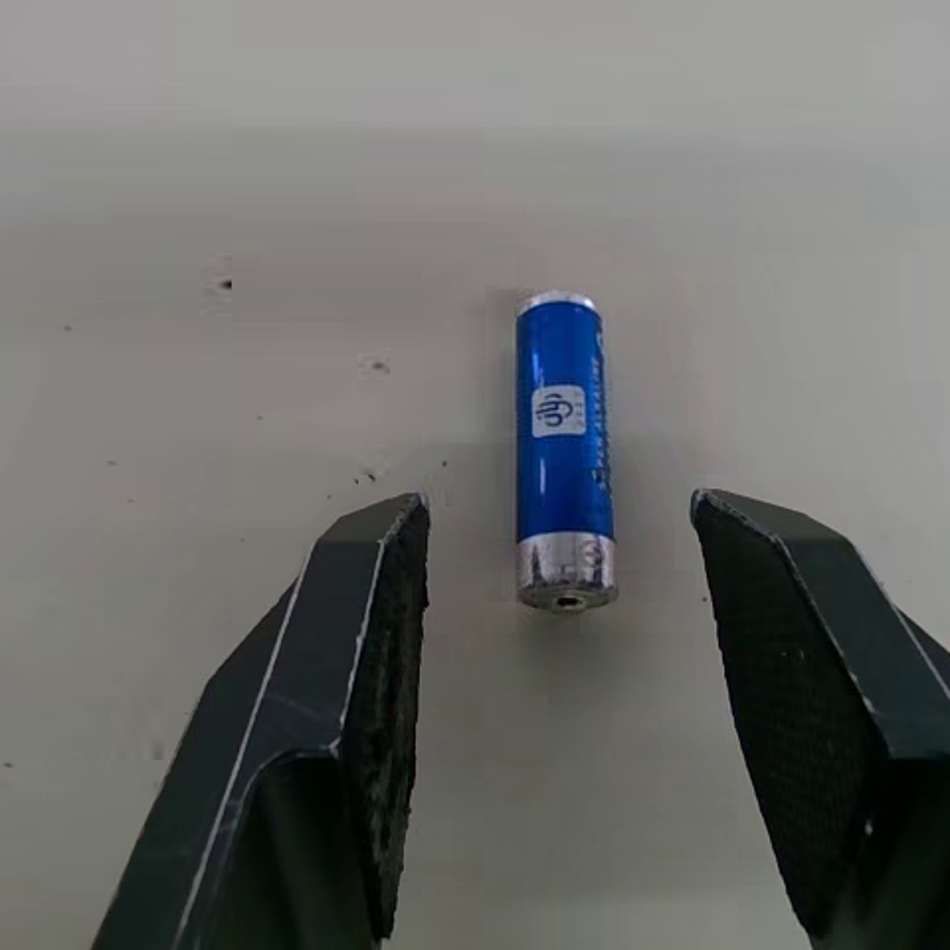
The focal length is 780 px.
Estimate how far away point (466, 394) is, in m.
0.13
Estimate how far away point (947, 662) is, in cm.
6.2
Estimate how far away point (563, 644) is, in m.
0.11
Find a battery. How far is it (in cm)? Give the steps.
Location: (567, 549)
Opposite edges: (517, 452), (608, 452)
Span in pixels = 608 - 517 = 91 px
Actual span ~ 1.3 cm
Depth = focal length * actual span / span in pixels = 780 * 1.3 / 91 = 11.1 cm
